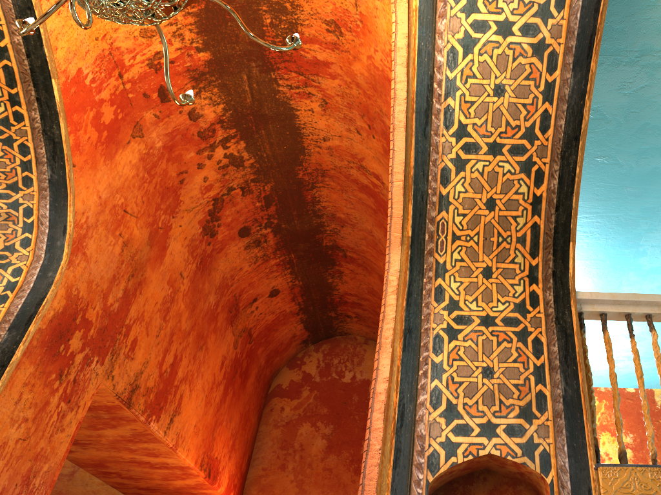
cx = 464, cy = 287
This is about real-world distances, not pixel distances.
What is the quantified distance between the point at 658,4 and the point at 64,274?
13.1 feet

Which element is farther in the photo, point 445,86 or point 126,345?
point 126,345

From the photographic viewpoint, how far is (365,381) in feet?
25.7

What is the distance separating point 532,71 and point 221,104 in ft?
9.19

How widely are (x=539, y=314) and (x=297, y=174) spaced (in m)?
3.33

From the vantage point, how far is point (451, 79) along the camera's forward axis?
3317 millimetres

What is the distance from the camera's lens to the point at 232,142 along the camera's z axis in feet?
16.2

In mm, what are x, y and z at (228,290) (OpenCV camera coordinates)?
(-2536, 38, 5938)

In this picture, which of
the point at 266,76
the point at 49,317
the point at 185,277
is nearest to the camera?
the point at 49,317

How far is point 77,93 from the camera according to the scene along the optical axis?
3.42m

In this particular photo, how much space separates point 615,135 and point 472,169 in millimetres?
1369

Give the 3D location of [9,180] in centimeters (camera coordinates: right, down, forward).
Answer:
(-284, -67, 342)

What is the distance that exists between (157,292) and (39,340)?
136 centimetres

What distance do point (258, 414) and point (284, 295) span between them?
1706mm

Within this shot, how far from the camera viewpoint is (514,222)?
358cm

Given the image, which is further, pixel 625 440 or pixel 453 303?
pixel 625 440

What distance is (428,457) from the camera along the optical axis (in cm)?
288

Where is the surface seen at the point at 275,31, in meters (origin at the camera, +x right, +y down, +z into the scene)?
(-1.52, -2.03, 4.36)

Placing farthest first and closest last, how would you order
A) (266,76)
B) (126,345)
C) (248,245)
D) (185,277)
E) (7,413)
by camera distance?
(248,245) → (185,277) → (266,76) → (126,345) → (7,413)

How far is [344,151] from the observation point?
5.28 m

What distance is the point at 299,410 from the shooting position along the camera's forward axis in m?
7.54

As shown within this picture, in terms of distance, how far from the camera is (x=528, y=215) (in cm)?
358

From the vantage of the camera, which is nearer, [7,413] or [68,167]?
[7,413]
